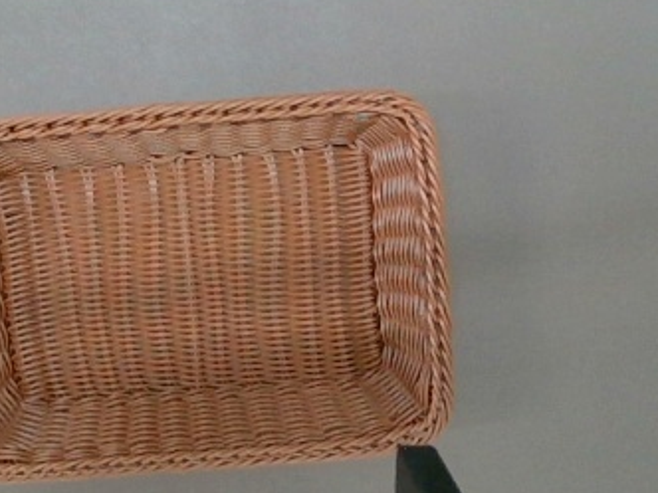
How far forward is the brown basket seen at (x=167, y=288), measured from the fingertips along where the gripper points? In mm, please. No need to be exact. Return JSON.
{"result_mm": 392}

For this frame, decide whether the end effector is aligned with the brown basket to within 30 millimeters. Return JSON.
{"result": false}

